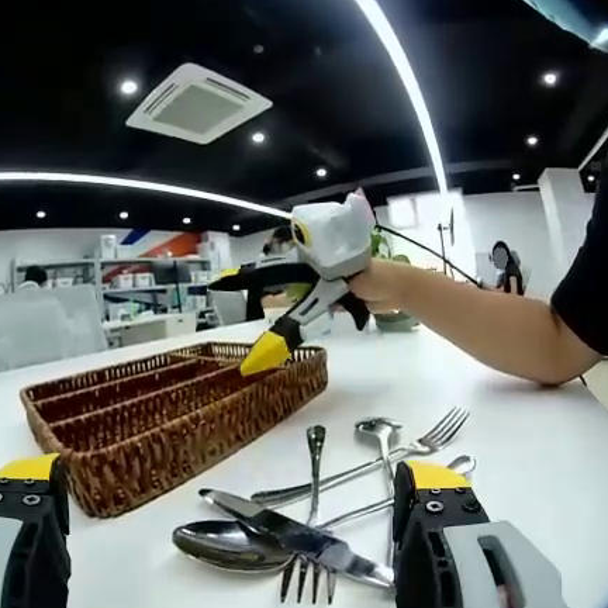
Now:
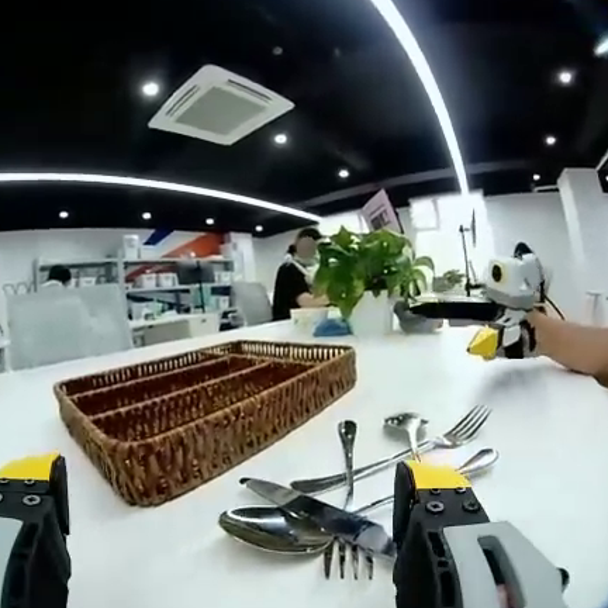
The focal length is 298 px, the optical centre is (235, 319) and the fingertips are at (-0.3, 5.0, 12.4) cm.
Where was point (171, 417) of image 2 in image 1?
[133, 423]
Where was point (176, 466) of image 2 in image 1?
[133, 476]
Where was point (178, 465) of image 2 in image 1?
[135, 475]
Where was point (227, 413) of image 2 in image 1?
[186, 420]
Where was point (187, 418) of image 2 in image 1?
[151, 424]
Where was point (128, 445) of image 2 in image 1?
[82, 455]
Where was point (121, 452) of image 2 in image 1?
[75, 462]
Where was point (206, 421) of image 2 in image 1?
[163, 429]
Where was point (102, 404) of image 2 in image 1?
[66, 410]
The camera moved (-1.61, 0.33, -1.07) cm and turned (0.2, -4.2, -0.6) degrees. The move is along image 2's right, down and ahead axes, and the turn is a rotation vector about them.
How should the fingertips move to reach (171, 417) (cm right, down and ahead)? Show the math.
In image 1: (133, 423)
Lens distortion: too large to triangulate
Depth by eye: about 28.5 cm
Right of the camera: about -6.5 cm
Down from the camera: about 9.9 cm
From the fingertips = (right, down, depth) - fingertips = (-6.5, 9.9, 28.5) - (-0.3, 5.0, 12.4) = (-6.2, 4.9, 16.1) cm
Between the fingers? no
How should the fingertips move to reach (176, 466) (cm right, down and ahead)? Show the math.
In image 1: (133, 476)
Lens distortion: too large to triangulate
Depth by eye: about 18.9 cm
Right of the camera: about -4.2 cm
Down from the camera: about 10.4 cm
From the fingertips = (right, down, depth) - fingertips = (-4.2, 10.4, 18.9) - (-0.3, 5.0, 12.4) = (-3.9, 5.4, 6.5) cm
Between the fingers? no
